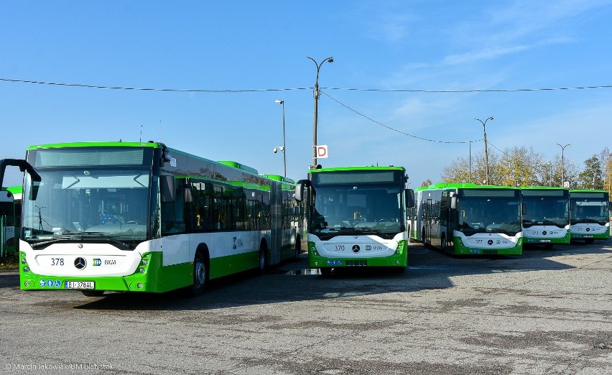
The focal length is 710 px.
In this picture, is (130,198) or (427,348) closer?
(427,348)

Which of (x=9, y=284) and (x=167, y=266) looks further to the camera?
(x=9, y=284)

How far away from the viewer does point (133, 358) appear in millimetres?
8211

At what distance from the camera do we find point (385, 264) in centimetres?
1773

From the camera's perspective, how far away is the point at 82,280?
11891 mm

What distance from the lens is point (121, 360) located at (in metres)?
8.09

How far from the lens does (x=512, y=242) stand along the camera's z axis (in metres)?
25.4

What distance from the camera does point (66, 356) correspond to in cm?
832

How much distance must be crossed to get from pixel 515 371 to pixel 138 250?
669 cm

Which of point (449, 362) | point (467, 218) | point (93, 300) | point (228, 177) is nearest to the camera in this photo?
point (449, 362)

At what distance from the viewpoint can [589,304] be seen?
13109 millimetres

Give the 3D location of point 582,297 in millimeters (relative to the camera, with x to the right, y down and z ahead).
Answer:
(5502, 2191, 14117)

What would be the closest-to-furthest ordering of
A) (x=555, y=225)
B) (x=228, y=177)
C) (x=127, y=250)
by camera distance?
(x=127, y=250) < (x=228, y=177) < (x=555, y=225)

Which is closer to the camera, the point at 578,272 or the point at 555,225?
the point at 578,272

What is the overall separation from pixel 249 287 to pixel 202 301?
276 centimetres

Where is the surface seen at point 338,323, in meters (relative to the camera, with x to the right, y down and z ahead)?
(0.50, 2.09, 10.92)

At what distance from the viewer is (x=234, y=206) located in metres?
17.1

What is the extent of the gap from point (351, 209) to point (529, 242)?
16.3m

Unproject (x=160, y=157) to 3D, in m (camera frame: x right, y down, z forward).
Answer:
(-2.52, -0.52, 12.30)

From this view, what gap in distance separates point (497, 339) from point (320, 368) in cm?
296

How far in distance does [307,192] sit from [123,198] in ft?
23.8

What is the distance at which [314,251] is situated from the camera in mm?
18047

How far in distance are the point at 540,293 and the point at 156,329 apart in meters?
8.39
